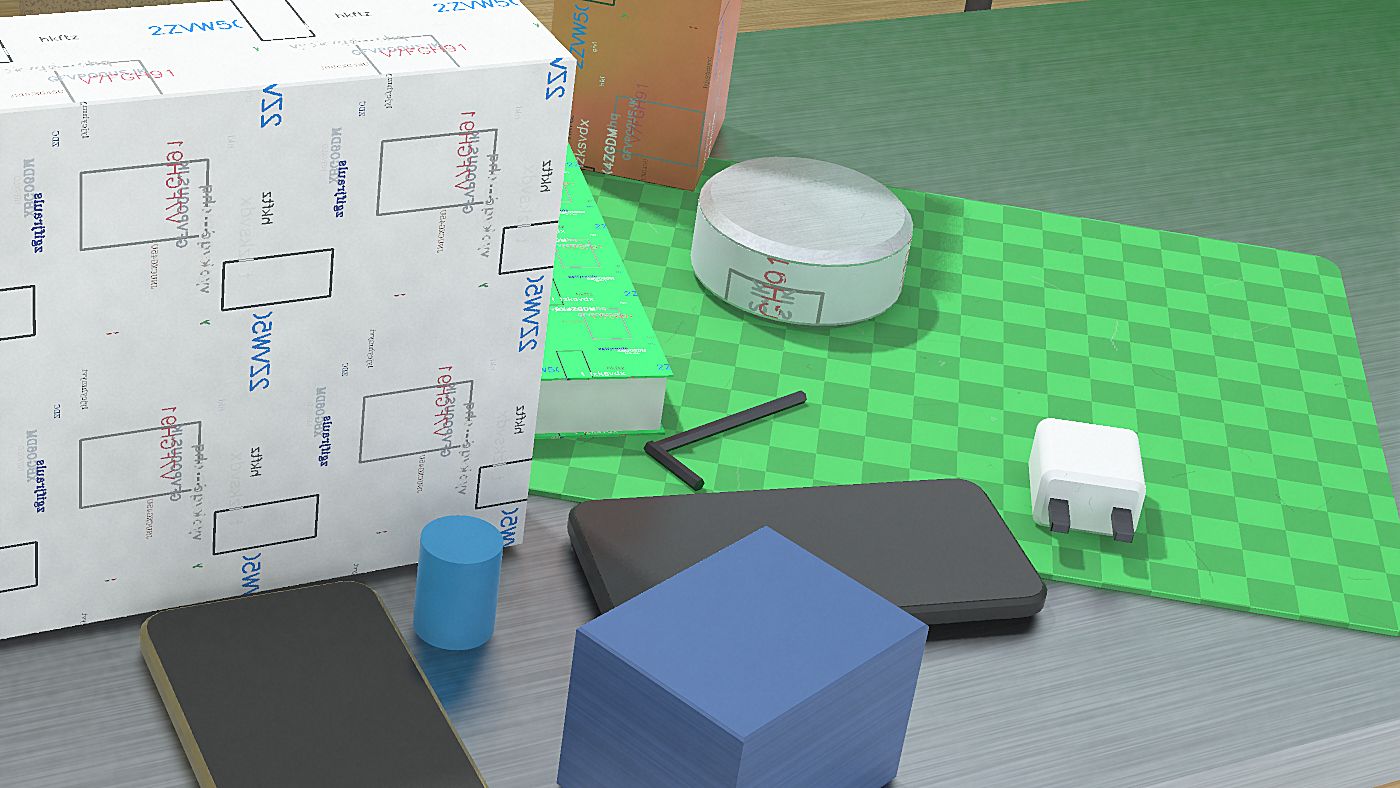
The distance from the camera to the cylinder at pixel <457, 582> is 78.4 cm.
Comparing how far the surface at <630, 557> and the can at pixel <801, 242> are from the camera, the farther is the can at pixel <801, 242>.
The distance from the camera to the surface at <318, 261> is 75.0 cm.
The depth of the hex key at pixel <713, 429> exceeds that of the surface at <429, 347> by 13.0 cm.
